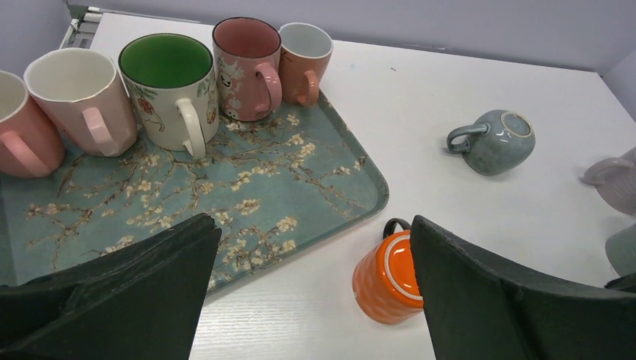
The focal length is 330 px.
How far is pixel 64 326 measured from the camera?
0.063m

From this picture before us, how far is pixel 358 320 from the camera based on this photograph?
37.9cm

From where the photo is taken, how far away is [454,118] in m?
0.600

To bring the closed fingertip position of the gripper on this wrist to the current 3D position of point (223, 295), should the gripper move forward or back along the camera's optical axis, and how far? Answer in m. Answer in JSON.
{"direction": "forward", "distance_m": 0.214}

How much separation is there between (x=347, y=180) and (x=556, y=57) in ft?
2.188

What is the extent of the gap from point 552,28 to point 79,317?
2.990 ft

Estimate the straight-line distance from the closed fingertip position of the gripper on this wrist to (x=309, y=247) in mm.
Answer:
256

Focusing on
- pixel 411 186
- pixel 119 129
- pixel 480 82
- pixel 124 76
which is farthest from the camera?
pixel 480 82

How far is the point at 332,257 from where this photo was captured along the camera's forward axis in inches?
16.25

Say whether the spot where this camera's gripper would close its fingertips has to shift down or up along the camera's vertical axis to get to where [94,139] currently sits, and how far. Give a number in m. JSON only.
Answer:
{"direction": "up", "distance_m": 0.061}

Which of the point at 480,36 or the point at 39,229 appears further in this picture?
the point at 480,36

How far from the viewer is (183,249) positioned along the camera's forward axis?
0.371 feet

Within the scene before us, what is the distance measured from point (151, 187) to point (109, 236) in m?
0.072

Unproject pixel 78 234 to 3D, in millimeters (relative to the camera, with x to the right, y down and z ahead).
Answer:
(-272, 56, 359)

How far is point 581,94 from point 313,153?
2.221 ft

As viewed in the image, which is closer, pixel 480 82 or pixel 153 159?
pixel 153 159

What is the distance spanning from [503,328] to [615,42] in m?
0.996

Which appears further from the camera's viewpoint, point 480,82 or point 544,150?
point 480,82

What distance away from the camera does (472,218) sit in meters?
0.490

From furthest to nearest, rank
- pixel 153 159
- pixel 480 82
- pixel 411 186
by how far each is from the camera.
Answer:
pixel 480 82 → pixel 411 186 → pixel 153 159

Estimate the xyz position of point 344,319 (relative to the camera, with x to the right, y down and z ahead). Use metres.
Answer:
(0.026, 0.157, 0.377)

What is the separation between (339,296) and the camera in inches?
15.32

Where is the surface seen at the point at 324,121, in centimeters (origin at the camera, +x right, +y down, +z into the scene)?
(0.3, -9.9, 52.2)

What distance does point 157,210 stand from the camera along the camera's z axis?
0.391 meters

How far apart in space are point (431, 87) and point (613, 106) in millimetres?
467

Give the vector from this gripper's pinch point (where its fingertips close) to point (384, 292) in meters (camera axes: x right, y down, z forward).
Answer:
(0.068, 0.094, 0.181)

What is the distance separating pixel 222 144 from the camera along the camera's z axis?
1.498ft
